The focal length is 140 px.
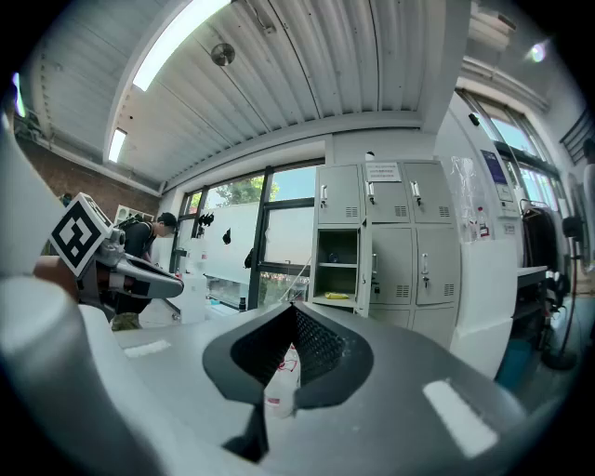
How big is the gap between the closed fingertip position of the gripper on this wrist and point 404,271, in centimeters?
80.2

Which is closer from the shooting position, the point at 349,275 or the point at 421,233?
the point at 421,233

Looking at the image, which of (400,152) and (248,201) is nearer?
(400,152)

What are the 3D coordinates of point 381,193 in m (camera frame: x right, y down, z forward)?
(0.515, -0.249, 0.749)

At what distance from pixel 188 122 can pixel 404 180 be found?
2.694 m

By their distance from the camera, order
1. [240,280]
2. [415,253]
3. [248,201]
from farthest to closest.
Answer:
[248,201], [240,280], [415,253]

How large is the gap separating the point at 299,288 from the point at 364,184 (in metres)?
1.282

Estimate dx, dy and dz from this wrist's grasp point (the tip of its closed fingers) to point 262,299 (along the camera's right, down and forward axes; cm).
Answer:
(-42.7, 79.9, 163.4)

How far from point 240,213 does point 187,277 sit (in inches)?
48.15

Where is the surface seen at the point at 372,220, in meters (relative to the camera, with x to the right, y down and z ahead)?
(0.439, -0.083, 0.745)

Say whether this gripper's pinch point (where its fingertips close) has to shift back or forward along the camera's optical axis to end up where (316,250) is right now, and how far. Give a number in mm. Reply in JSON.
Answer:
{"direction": "forward", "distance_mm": 735}

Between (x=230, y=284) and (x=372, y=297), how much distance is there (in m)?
2.004

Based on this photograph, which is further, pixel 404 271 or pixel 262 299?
pixel 262 299

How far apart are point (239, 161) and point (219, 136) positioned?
0.531 metres

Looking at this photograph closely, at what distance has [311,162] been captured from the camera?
6.055 feet

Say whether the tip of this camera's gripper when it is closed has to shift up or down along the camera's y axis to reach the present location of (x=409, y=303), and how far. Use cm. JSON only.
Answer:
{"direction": "down", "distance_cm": 31.0}

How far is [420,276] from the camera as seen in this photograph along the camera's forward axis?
58.6cm

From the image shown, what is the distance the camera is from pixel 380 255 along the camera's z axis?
0.696 meters

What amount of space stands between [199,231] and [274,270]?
1844 millimetres

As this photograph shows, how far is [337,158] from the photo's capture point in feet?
4.554

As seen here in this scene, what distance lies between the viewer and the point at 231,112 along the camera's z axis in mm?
1412

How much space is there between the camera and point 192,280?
1.399 m

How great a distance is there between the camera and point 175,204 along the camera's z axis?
280.2 centimetres

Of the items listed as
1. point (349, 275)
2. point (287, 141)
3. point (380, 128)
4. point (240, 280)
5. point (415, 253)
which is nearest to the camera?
point (415, 253)

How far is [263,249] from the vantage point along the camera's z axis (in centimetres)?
183.2

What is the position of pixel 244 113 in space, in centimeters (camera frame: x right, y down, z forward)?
(-66.1, -159.0, 144.6)

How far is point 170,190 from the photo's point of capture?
2984mm
